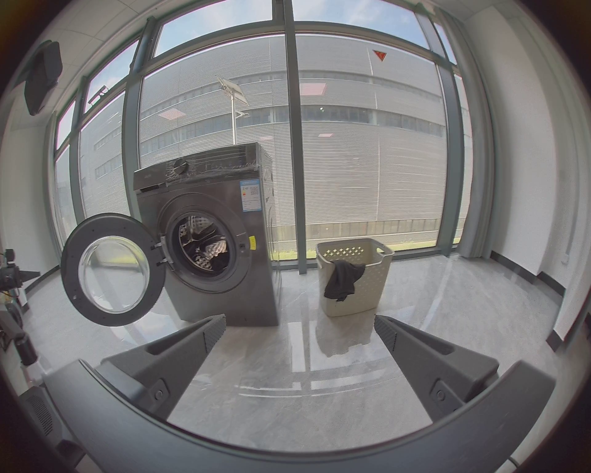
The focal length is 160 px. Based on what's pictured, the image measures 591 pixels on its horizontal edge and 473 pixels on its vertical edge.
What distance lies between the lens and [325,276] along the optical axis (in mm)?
728

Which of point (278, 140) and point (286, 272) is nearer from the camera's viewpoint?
point (278, 140)

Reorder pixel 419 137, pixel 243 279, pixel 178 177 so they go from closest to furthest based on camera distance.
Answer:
pixel 178 177 → pixel 243 279 → pixel 419 137

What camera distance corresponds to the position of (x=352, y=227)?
1.32 meters

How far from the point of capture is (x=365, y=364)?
529mm

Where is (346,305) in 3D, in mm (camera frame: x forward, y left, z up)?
(771, -259, -358)

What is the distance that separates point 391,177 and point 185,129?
5.852 feet

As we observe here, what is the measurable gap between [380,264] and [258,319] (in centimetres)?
66.4

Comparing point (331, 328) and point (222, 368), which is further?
point (331, 328)

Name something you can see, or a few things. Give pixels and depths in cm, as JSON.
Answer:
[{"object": "basket", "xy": [372, 285], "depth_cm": 74.4}]

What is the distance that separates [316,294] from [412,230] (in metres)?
1.15

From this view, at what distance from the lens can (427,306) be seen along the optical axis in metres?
0.76

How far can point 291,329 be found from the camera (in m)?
0.75

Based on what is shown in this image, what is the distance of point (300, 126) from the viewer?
0.91 meters

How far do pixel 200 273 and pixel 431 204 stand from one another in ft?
6.34

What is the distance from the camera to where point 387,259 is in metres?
0.72

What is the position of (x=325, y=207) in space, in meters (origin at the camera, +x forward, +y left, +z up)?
(1.230, -0.224, 0.226)

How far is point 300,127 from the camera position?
2.975 ft
